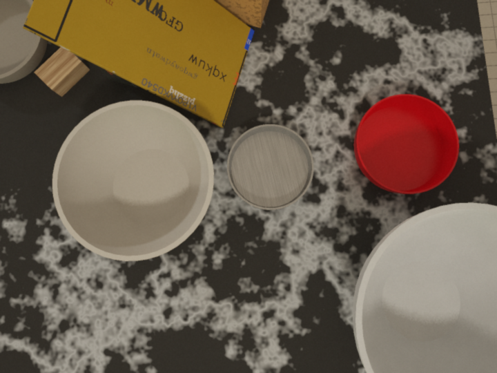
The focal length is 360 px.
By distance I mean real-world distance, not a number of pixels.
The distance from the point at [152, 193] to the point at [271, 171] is 0.103 meters.
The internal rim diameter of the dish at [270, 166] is 0.069 meters.
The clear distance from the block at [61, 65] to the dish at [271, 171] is 0.150 meters.
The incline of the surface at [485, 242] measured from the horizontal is 62 deg.
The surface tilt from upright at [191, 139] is 20 deg.
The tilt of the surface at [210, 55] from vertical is 51 deg.
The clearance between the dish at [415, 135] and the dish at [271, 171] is 0.036 meters.
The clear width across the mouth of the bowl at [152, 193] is 0.111 meters.
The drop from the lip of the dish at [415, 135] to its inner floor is 0.018 meters.
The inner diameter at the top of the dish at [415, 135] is 0.081 meters.
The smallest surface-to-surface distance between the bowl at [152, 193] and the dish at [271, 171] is 0.020 meters.
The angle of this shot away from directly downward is 7 deg.
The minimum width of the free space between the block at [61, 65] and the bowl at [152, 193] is 0.066 meters.
